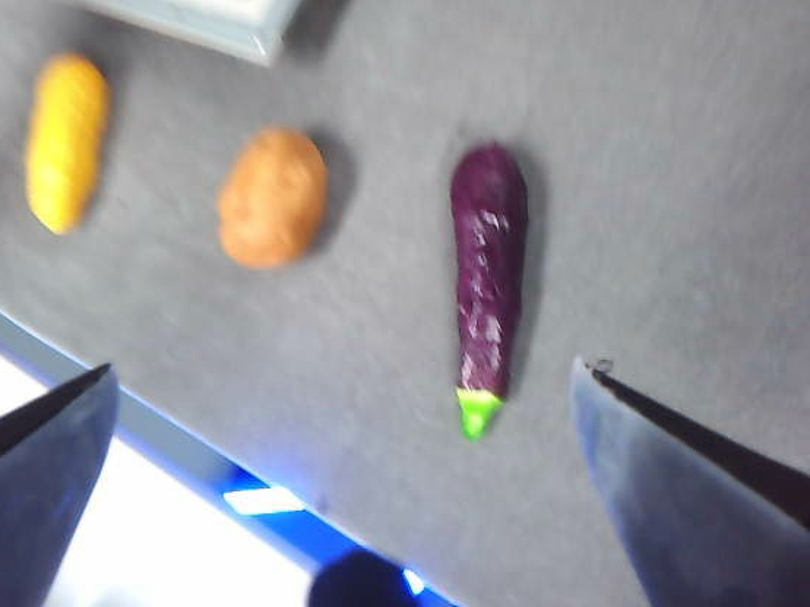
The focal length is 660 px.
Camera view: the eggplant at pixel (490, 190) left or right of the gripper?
To grasp the eggplant at pixel (490, 190), the jaws have to slide right.
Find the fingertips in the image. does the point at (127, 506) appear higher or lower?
The point at (127, 506) is lower in the image.
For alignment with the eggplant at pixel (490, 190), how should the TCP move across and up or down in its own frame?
To center the eggplant at pixel (490, 190) on the tool axis, the gripper moves 7.7cm right and 2.8cm down.
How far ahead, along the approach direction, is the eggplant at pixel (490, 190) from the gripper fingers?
Only counting the approach direction, the eggplant at pixel (490, 190) is forward of the fingertip plane by 24.0cm.
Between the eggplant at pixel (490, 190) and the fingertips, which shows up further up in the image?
The eggplant at pixel (490, 190) is further up in the image.
